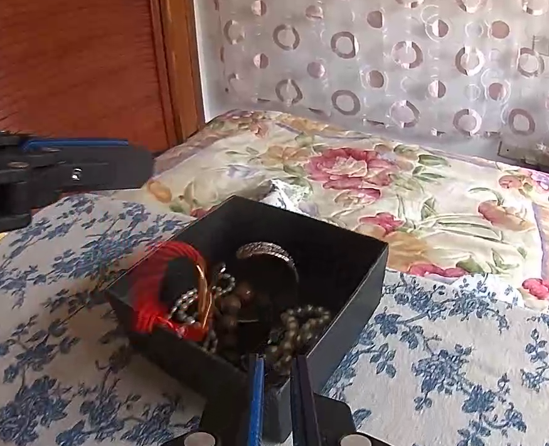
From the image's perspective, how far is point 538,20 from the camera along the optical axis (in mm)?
1312

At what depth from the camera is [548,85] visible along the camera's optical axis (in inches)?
56.61

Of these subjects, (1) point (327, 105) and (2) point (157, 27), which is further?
(1) point (327, 105)

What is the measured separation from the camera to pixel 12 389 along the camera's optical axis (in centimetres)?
21.1

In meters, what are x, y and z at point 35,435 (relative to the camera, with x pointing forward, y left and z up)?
(0.181, 0.152, -0.128)

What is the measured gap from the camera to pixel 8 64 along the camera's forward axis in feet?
2.367

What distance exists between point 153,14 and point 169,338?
1.261m

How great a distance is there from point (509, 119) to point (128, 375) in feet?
6.550

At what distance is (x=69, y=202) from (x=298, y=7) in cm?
181.3

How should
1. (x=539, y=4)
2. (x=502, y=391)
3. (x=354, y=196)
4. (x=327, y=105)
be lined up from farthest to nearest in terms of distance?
(x=327, y=105) > (x=539, y=4) > (x=354, y=196) > (x=502, y=391)

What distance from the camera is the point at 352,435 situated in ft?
0.246

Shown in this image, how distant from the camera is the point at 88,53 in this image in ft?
3.101

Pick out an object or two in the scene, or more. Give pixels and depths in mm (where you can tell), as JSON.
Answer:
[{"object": "brown bangle", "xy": [266, 251]}, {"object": "black open box", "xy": [342, 258], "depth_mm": 249}, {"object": "red cord bracelet", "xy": [160, 283]}, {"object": "cloth", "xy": [467, 383], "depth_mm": 201}, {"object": "wooden wardrobe", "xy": [59, 7], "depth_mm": 805}]

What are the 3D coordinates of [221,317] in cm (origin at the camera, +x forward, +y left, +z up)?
(24.1, 3.4, -6.0)

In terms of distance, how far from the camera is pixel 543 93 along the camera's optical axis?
1.468 m

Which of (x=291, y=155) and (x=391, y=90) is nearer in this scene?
(x=291, y=155)

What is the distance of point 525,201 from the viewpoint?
3.085ft

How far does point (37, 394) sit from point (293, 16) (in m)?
2.067
